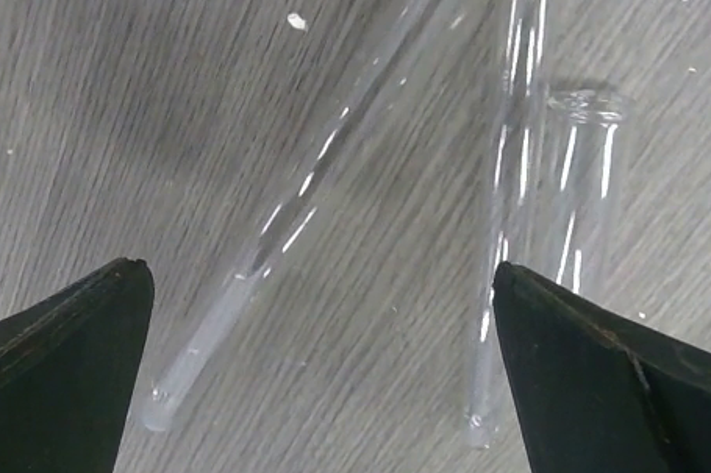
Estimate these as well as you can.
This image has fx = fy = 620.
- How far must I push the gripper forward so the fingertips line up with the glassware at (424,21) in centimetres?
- approx. 5.4 centimetres
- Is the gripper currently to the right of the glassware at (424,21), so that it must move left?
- no
